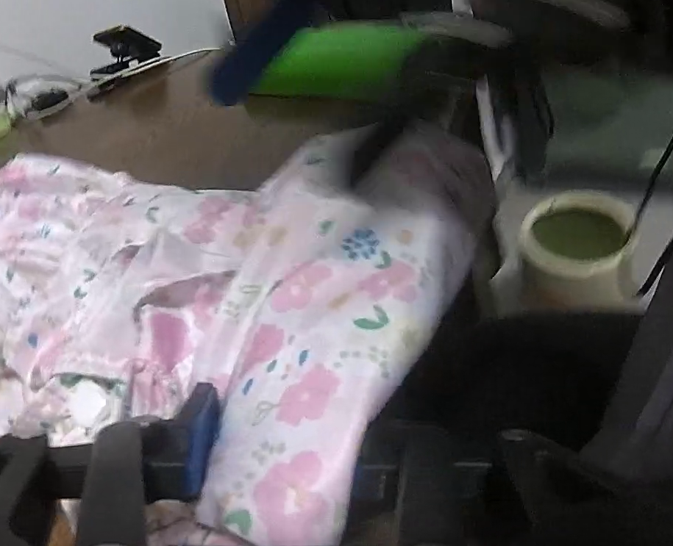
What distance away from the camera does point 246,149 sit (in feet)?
1.13

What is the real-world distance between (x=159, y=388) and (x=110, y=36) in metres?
0.61

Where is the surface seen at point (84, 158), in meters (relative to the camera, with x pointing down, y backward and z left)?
(-0.101, -0.433, 0.218)

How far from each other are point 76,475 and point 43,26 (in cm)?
99.6

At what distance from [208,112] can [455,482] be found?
1.311ft

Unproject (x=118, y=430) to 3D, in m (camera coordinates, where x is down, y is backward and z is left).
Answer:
(0.030, -0.095, 0.041)

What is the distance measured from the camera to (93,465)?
0.08 m

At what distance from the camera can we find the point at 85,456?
8.8 cm

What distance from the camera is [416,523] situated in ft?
0.23

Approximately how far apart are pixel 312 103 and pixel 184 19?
91.2 centimetres

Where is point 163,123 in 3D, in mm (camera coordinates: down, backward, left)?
(-127, -436, 145)

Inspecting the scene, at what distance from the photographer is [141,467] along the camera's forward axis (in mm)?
83

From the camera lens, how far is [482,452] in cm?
9.7

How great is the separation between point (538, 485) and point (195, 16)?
1272 mm

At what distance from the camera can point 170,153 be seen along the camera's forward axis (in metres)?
0.38

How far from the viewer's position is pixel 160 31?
3.456 ft

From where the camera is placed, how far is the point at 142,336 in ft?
0.54

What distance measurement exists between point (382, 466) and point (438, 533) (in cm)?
3.1
